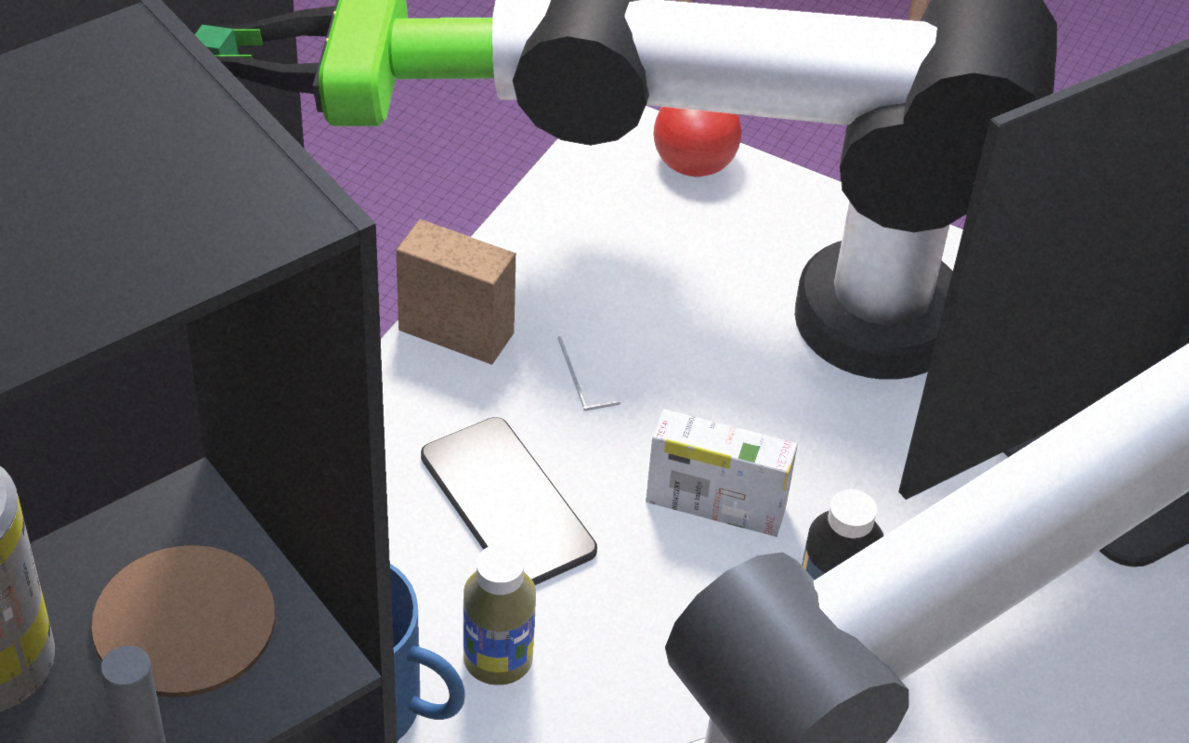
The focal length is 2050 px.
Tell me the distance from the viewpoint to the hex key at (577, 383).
Somewhere near 1.53 m.

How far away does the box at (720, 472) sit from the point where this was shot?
Close to 1.41 m.

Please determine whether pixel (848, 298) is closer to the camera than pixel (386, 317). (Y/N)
Y

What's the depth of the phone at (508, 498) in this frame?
Somewhere near 1.44 m.

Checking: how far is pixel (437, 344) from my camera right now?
About 1.55 m.

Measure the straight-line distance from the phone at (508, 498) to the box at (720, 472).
0.15 m or so.

